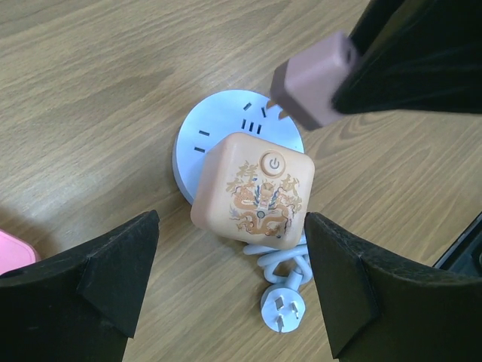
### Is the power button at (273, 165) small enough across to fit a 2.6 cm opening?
yes

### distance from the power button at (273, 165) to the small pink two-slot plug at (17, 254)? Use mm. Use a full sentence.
Taking depth into account, the power button at (273, 165) and the small pink two-slot plug at (17, 254) are 155 mm apart.

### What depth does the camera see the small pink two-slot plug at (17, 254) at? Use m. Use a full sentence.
The distance between the lens and the small pink two-slot plug at (17, 254) is 0.168 m.

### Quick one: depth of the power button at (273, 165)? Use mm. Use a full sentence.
From the viewpoint of this photo, the power button at (273, 165) is 159 mm away.

